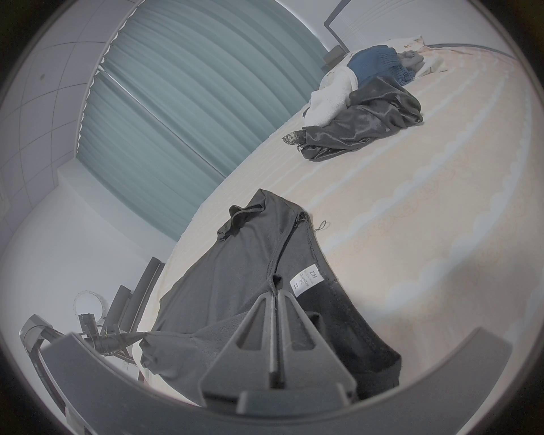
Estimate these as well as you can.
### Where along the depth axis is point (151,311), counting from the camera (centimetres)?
51.3

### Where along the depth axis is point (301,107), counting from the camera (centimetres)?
123.1

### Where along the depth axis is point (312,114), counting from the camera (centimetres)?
26.7

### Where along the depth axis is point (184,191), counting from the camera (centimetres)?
174.2

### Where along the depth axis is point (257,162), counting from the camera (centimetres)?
67.5

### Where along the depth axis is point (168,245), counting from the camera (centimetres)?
215.5

